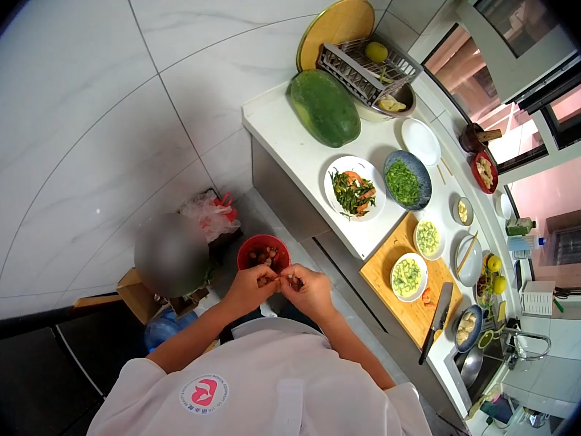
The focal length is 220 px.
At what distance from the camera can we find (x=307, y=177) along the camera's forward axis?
658mm

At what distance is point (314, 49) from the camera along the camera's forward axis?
53.0 cm

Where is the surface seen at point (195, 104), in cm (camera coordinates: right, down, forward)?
(-23.6, -28.8, 47.1)

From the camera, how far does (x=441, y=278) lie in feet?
2.148

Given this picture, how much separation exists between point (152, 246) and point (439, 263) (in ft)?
4.225

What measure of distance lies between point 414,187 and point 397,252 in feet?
0.741

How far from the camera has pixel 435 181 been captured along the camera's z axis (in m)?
0.752

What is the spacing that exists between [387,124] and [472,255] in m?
0.629

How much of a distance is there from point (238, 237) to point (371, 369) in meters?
1.275

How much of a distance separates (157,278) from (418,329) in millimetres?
1317

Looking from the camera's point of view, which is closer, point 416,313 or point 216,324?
point 216,324

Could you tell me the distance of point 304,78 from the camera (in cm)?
58.0

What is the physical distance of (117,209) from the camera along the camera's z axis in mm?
496

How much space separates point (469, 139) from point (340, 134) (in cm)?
57.9

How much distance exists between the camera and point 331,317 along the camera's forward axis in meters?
0.388

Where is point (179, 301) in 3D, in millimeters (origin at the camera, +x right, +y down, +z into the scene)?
(-674, 504, 1167)

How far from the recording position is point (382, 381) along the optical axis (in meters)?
0.320

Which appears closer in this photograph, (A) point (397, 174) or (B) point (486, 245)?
(A) point (397, 174)

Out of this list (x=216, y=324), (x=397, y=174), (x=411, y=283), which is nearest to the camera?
(x=216, y=324)

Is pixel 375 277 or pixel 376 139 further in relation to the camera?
pixel 376 139

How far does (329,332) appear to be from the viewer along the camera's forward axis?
38.6 cm

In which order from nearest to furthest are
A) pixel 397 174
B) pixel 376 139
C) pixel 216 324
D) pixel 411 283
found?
pixel 216 324, pixel 411 283, pixel 397 174, pixel 376 139

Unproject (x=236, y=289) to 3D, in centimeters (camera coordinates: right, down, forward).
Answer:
(-10.2, 13.4, 39.9)
